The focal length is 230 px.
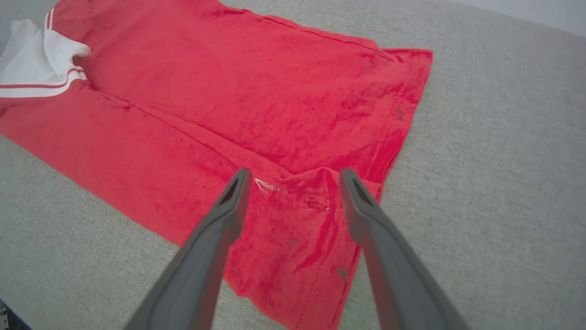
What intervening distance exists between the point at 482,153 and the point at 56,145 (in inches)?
14.53

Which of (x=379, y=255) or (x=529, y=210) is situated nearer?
(x=379, y=255)

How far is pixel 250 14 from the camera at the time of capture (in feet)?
0.830

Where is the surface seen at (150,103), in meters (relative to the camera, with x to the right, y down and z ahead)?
(-0.132, -0.053, 0.205)

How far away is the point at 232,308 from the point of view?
144mm

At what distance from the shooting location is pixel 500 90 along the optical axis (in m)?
0.195

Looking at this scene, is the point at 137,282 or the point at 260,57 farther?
the point at 260,57

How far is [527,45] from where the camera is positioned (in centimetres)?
22.5

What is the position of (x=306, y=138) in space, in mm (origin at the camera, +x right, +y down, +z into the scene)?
(12, -18, 179)

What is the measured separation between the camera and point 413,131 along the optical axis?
18.0 cm

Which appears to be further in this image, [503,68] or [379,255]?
[503,68]

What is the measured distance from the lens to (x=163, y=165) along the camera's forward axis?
0.177m

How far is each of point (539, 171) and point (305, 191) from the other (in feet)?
0.603

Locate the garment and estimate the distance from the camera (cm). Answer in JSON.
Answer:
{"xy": [256, 92], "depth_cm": 20.1}

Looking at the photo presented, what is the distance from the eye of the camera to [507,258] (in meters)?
0.142

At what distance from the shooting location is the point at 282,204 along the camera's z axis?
0.159m

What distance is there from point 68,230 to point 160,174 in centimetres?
9.0

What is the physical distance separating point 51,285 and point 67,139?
125 mm
